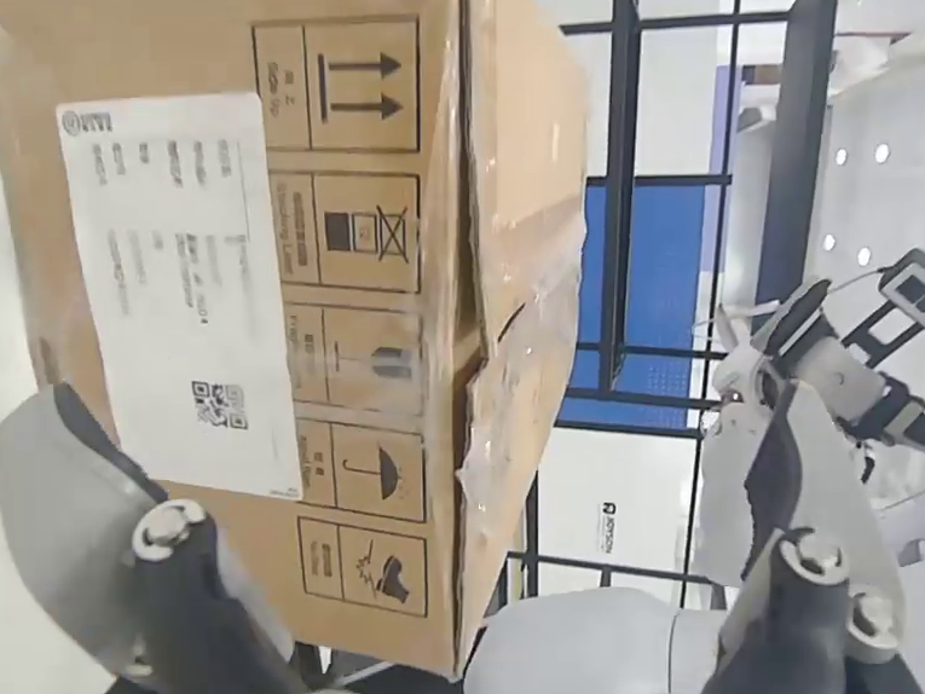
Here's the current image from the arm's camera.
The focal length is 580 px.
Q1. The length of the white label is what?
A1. Around 131 millimetres

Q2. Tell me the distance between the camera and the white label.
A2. Around 187 millimetres

